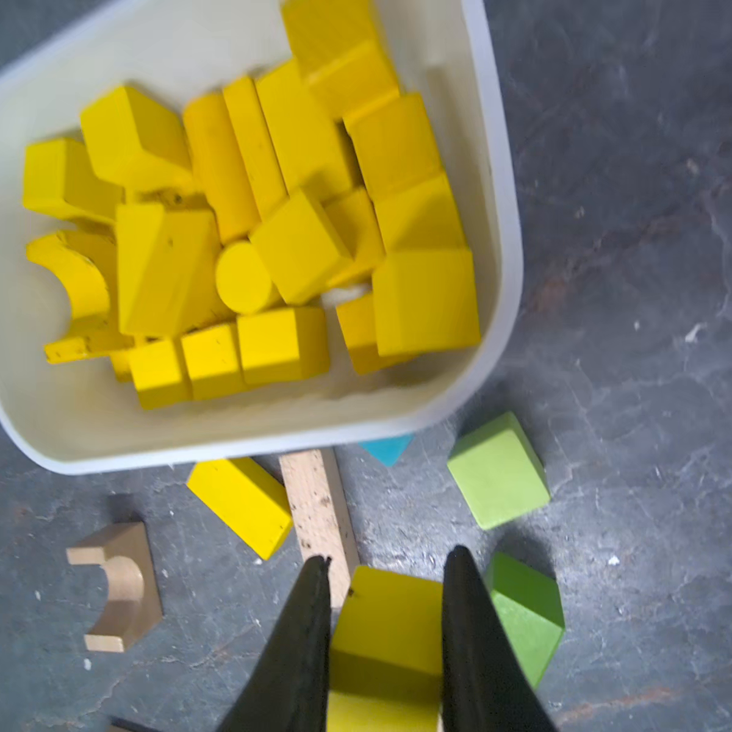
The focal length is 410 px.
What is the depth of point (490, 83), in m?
0.117
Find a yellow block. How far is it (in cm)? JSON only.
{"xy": [387, 614], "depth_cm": 8.4}
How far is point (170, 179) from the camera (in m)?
0.208
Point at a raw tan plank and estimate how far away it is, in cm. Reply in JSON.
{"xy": [318, 507], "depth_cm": 20.4}
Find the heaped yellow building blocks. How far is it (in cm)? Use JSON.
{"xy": [295, 254], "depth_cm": 17.2}
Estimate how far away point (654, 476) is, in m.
0.171
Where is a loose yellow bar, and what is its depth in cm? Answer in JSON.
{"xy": [241, 504], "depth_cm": 21.9}
